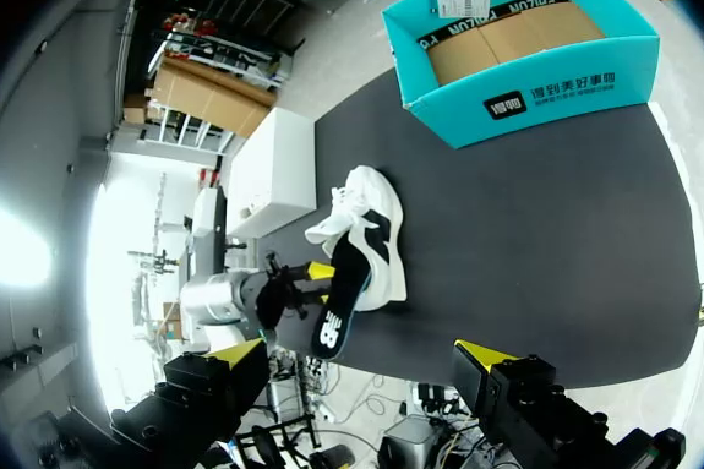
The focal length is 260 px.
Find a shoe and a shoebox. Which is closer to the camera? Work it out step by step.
Shoe: pixel (366, 212), depth ≈ 46.9 cm
Shoebox: pixel (524, 77), depth ≈ 21.3 cm
Depths: 21.3 < 46.9
Closer: shoebox
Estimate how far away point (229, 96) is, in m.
2.635
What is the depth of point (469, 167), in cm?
39.7
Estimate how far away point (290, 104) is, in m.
2.643
